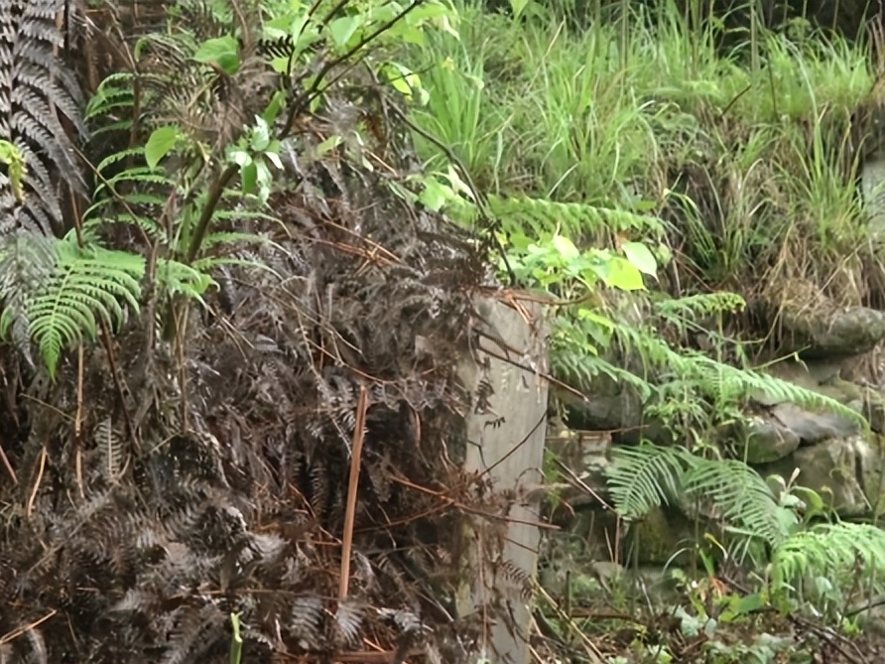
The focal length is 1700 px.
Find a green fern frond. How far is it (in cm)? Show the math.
Position in the image: (695, 487)
Opposite edges: (609, 465), (798, 518)
Apparent span = √((798 − 609)² + (518 − 465)²) = 196 px
Real span ≈ 47.1 cm
Depth = focal length × real span ÷ apparent span = 1700 × 47.1 ÷ 196 = 408.5 cm
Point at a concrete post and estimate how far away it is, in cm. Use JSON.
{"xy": [505, 507], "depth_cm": 317.4}
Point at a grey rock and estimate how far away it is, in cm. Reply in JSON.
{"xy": [837, 332], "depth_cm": 472.5}
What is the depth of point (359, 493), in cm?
312.6
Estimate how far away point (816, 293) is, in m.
4.75
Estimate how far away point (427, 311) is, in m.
3.11
